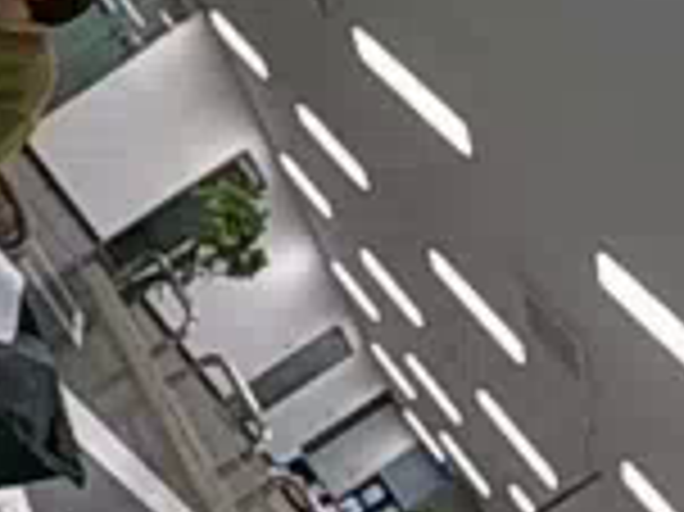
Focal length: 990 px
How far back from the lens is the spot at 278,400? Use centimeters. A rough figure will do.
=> Approximately 853 cm.
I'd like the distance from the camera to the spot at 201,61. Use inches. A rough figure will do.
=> 321 in, roughly.
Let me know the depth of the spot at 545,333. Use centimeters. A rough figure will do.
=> 669 cm, roughly.
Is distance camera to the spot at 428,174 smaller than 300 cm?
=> No
